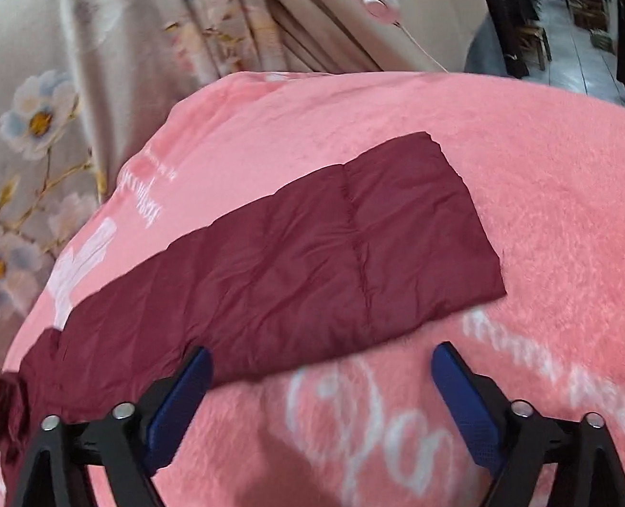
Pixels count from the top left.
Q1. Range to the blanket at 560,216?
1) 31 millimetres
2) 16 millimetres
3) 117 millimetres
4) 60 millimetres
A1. 3

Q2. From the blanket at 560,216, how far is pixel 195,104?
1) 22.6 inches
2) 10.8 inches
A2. 1

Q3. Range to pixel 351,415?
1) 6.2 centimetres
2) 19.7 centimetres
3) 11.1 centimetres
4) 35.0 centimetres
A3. 3

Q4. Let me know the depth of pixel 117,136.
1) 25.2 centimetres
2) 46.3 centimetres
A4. 2

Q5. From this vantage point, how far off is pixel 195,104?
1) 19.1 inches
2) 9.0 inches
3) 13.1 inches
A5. 1

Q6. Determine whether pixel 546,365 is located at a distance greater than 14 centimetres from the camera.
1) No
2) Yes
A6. 1

